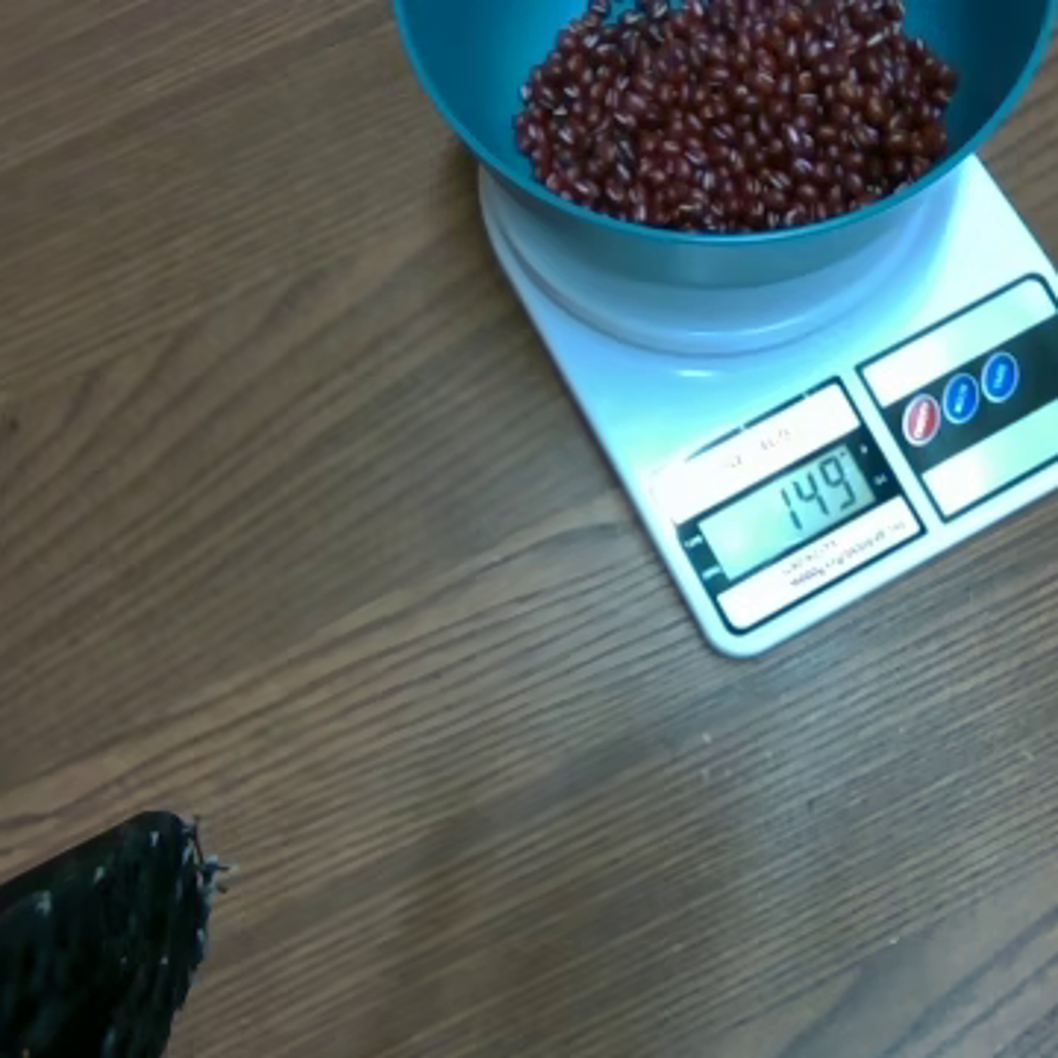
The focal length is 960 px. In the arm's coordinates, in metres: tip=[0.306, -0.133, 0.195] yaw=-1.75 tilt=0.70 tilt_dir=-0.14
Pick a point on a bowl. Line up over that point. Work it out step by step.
Bowl: pixel (724, 251)
Where the gripper would land: (680, 799)
Offset right in the image ≈ 0.009 m
Offset up in the image ≈ 0.128 m
Image right, in the arm's axes = (cos(yaw), sin(yaw)) = (cos(-1.75), sin(-1.75)) = (-0.178, -0.984)
Image up, in the arm's axes = (-sin(yaw), cos(yaw)) = (0.984, -0.178)
Move = offset right * image right + offset up * image up = 0.009 * (-0.178, -0.984) + 0.128 * (0.984, -0.178) = (0.124, -0.032) m
New position = tip + move = (0.306, -0.133) + (0.124, -0.032) = (0.430, -0.165) m
Distance to move = sqrt(0.124^2 + (-0.032)^2) = 0.128 m
Already lined up (within 0.02 m)? 0.128 >= 0.02, so no
